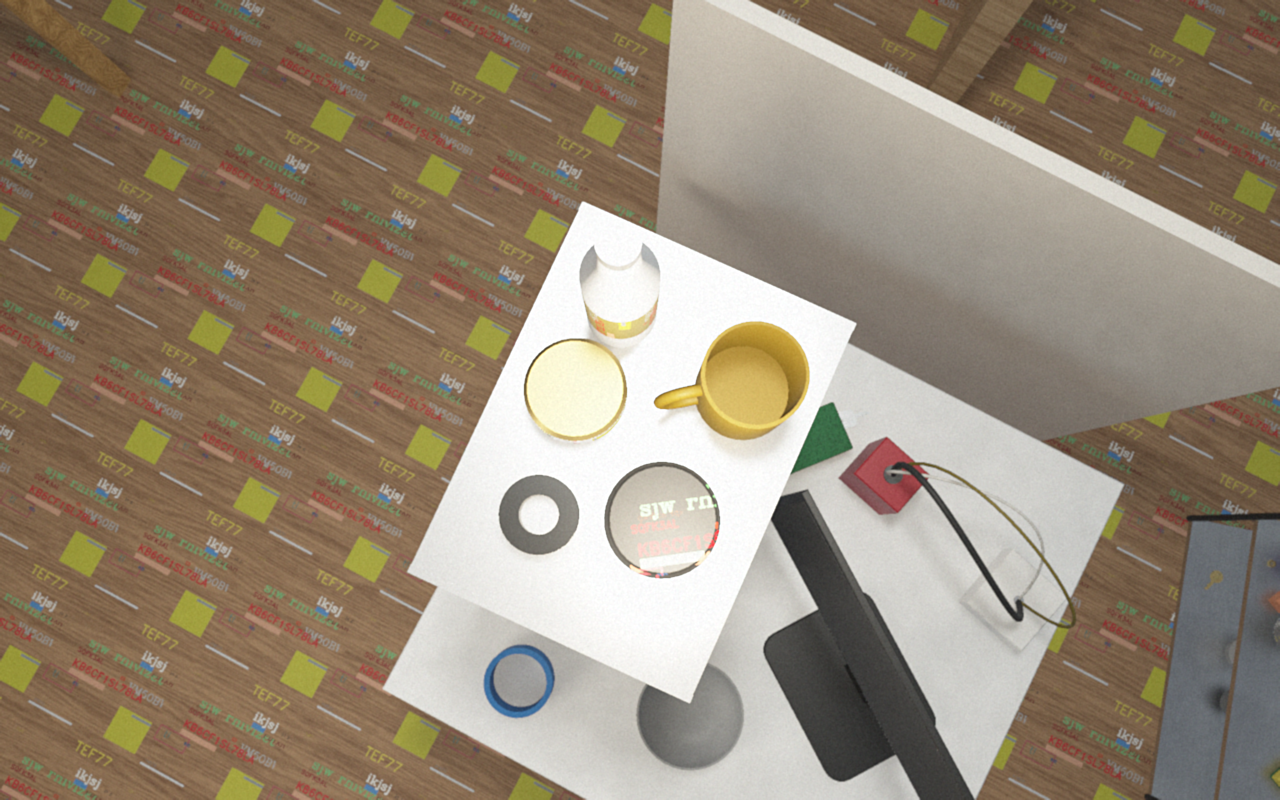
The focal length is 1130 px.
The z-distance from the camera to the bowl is 1549 mm.
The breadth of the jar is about 86 mm.
